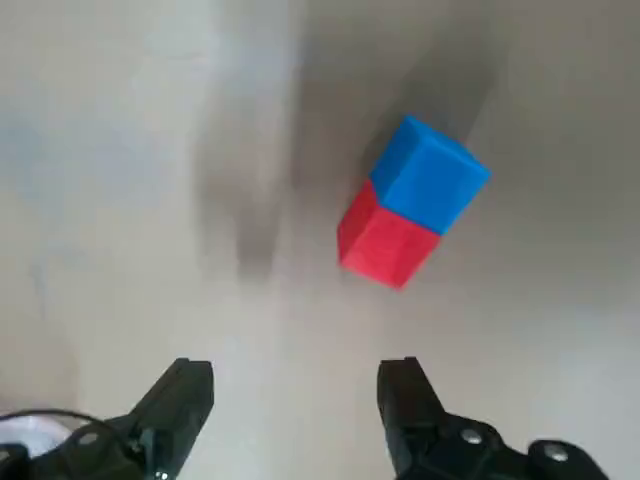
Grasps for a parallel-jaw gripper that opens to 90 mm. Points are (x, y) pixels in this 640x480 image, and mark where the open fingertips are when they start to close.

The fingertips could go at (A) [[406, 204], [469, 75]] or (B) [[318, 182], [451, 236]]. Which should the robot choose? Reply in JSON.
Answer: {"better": "B", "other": "finger_hits_object"}

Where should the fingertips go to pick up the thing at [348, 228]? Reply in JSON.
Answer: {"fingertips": [[326, 178], [459, 220]]}

